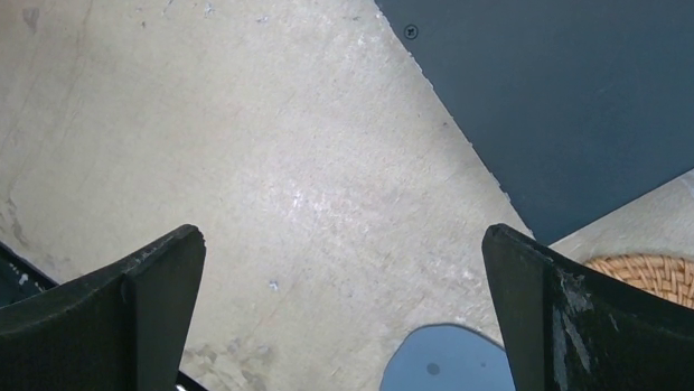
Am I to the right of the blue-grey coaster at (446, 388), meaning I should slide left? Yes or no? No
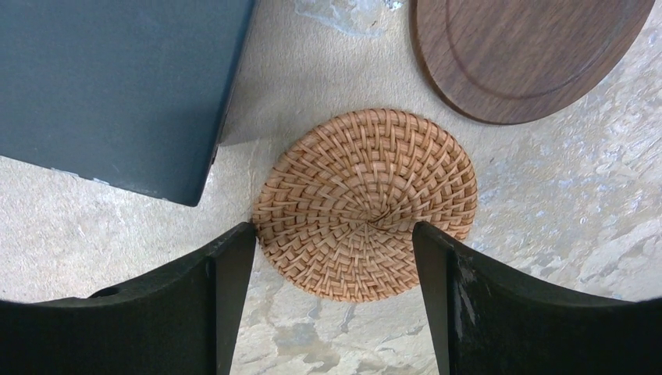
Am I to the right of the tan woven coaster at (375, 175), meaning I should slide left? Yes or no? No
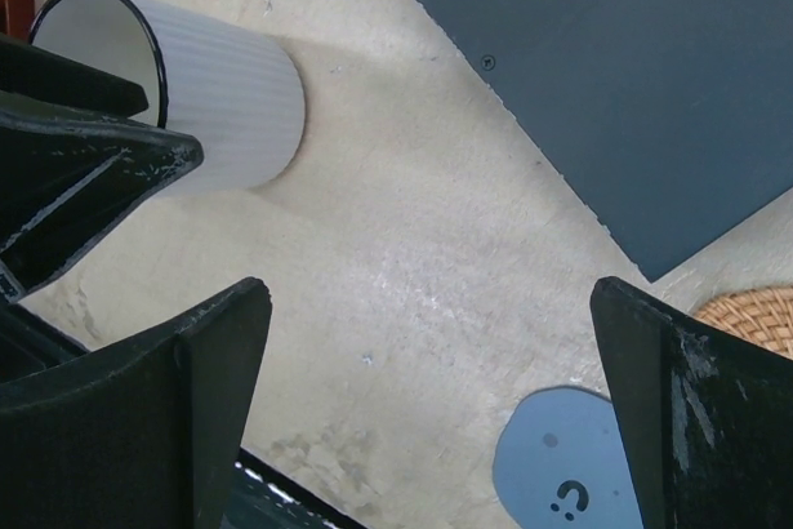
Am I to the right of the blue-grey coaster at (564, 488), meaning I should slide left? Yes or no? No
